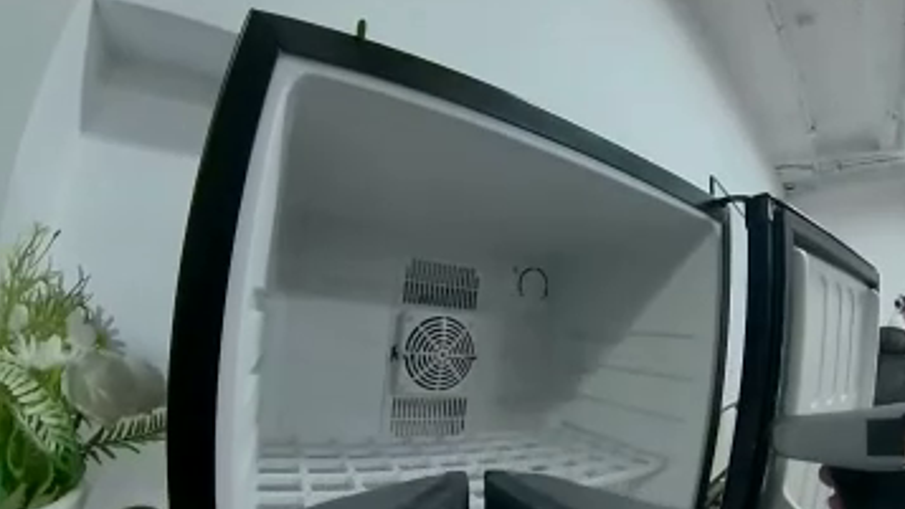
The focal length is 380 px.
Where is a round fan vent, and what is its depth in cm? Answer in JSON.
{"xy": [442, 350], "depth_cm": 40.2}
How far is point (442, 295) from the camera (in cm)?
40.8
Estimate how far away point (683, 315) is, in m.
0.336
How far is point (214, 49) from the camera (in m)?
0.453
